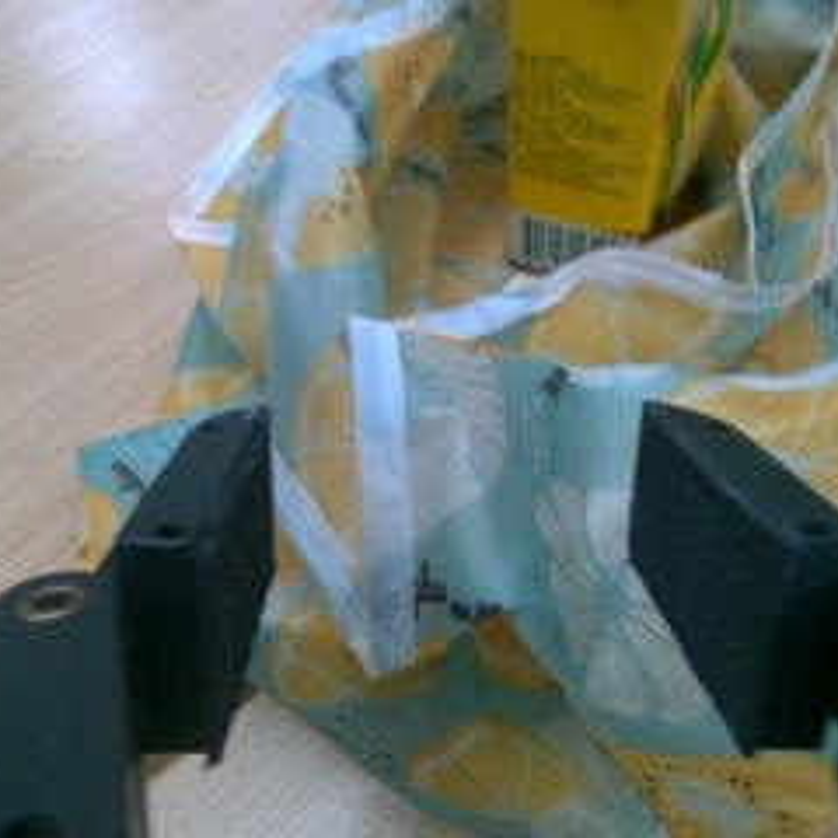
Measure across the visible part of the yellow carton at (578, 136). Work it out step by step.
Actual size ≈ 5.3 cm
Edge pixels: (508, 136), (703, 136)
Size in the image = 703 − 508 = 195 px
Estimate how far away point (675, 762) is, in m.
0.127
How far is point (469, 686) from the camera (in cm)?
14.4
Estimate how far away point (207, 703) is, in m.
0.073
